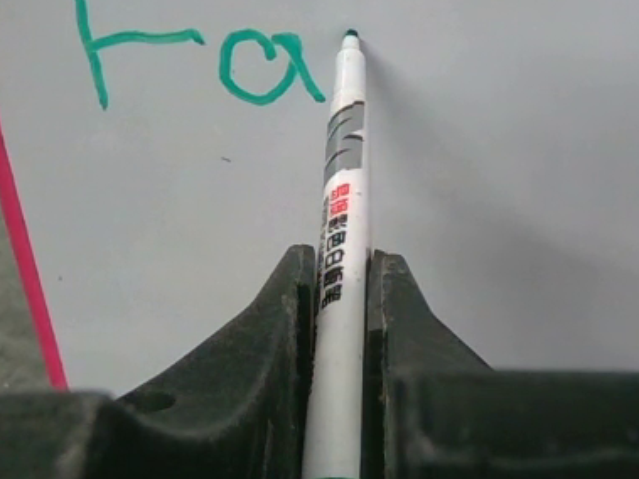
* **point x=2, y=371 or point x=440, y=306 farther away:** point x=2, y=371
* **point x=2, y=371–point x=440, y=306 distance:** 22.1 centimeters
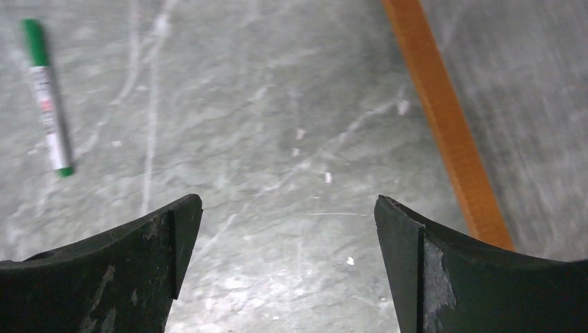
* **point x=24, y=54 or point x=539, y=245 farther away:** point x=24, y=54
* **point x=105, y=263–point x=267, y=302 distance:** 19.3 centimeters
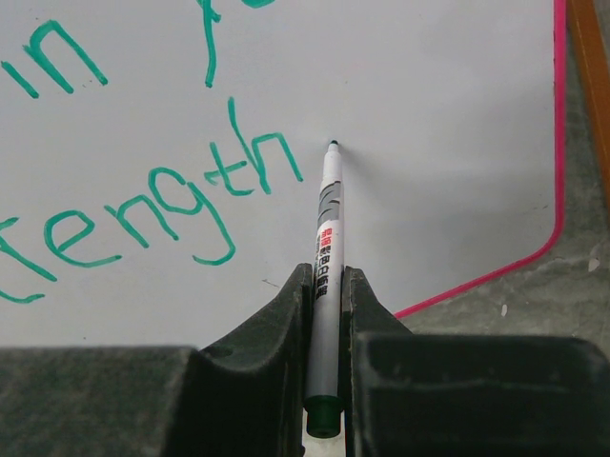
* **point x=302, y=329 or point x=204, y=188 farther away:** point x=204, y=188
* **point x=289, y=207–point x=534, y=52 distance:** 13.9 centimeters
